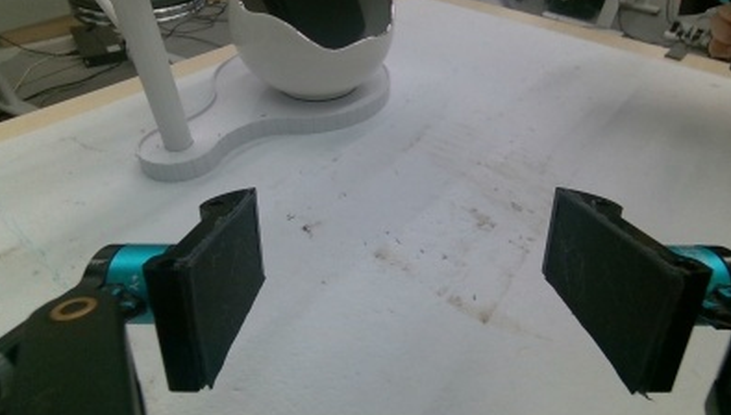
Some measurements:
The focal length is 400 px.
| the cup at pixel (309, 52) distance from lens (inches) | 12 |
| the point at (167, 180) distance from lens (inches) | 11 |
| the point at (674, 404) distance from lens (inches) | 7 |
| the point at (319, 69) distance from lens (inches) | 12 |
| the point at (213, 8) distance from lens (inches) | 88 |
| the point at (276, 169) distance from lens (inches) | 12 |
